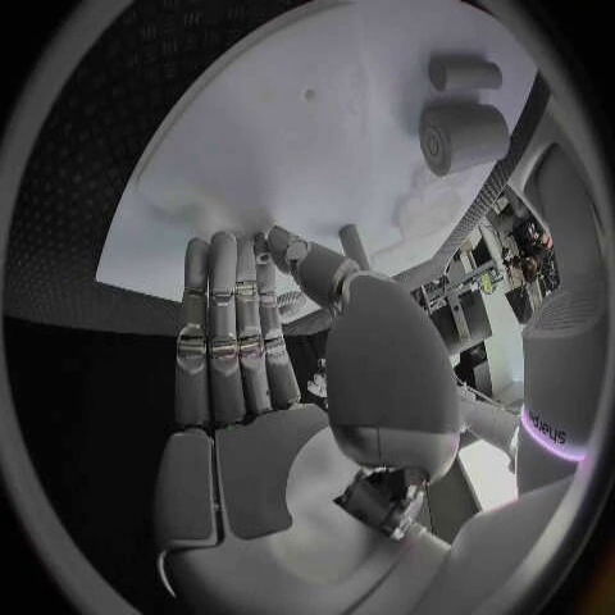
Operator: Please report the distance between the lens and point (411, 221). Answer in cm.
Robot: Roughly 16.2 cm.
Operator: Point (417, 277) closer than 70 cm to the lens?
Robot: yes
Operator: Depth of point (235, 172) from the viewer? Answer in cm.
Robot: Its depth is about 7.4 cm.
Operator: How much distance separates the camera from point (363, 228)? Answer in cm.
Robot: It's 15.6 cm away.
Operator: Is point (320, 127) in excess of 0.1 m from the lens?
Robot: no
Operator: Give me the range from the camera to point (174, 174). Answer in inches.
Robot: Approximately 2.4 in.
